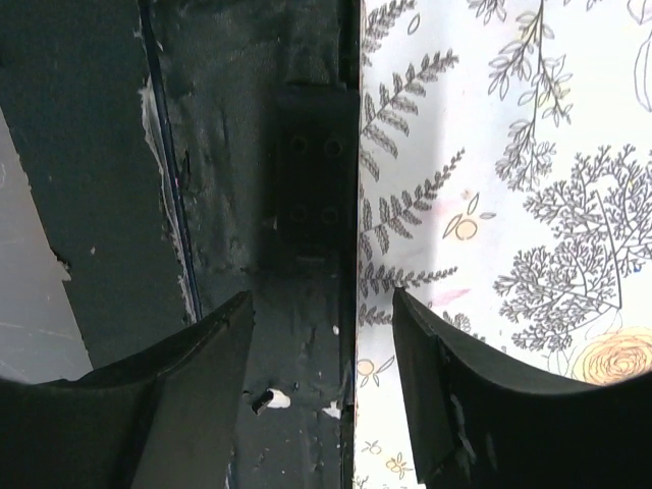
How far into the scene is the spot at (367,234), counting from the camera? (Unit: cm) Answer in JSON.
=> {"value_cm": 14.5}
How much distance lies between the spot at (427,69) and the spot at (121,473), point to point? (Unit: cm) Answer in JSON.
=> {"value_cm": 12.3}
Checking: how far is the spot at (366,90) from my camera right now? (Unit: cm) Answer in JSON.
=> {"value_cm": 12.4}
